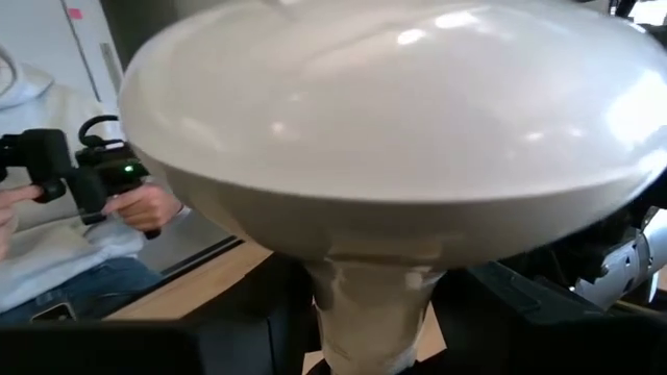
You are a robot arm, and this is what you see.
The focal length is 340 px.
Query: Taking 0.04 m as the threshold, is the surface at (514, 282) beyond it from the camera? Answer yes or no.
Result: yes
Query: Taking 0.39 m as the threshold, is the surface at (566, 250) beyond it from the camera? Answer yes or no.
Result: no
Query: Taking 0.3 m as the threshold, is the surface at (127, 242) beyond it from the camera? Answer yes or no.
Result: yes
